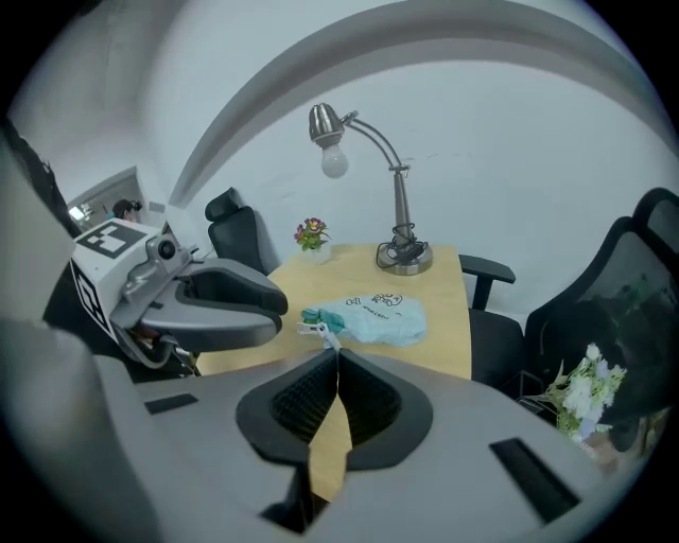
Camera-to-spot at [225, 296] range, in millimetres? No need to be exact. Tell me briefly. -> 135 millimeters.
Hey, which is nearer the camera, the spot at [420, 279] or the spot at [285, 230]? Tell me briefly. -> the spot at [420, 279]
Hey, which is nearer the camera, the spot at [438, 245] or the spot at [345, 357]? Answer in a sentence. -> The spot at [345, 357] is closer to the camera.
Answer this for the image: the spot at [237, 338] closer to the camera than the spot at [415, 293]? Return a boolean. -> True
